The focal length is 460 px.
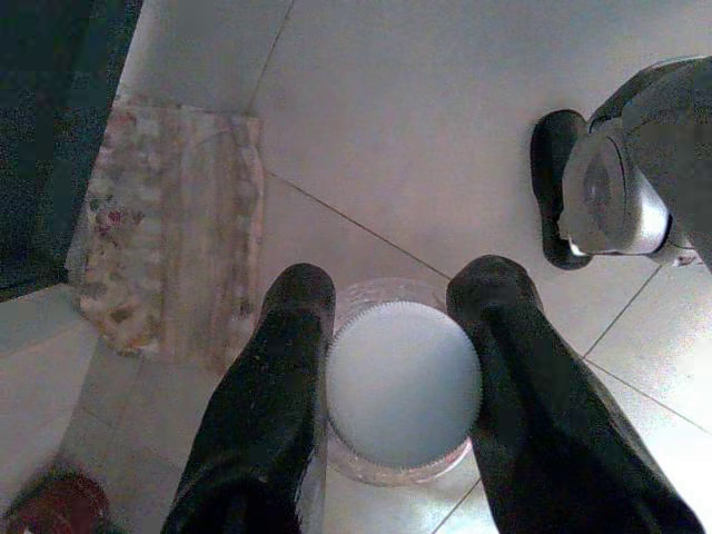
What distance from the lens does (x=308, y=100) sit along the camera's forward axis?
0.609 metres

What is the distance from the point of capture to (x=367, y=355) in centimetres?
7.4

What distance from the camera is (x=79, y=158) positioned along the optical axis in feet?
2.128

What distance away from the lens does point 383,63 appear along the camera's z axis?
57.9 cm

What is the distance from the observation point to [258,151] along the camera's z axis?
635mm

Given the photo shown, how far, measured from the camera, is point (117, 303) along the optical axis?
27.63 inches

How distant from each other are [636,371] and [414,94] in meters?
0.466

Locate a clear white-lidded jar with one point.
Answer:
[403, 384]

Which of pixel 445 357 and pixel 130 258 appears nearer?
pixel 445 357

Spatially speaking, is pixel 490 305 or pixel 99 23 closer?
pixel 490 305

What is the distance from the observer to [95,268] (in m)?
0.700

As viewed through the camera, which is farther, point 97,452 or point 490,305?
point 97,452

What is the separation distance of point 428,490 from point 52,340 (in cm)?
60.1

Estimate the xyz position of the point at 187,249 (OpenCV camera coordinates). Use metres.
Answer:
(-0.257, -0.024, 0.676)

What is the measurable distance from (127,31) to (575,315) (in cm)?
70.3

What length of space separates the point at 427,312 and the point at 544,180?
53.6cm

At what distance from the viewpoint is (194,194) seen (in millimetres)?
656

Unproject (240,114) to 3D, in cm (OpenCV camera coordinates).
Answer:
(-16.5, -21.1, 62.8)
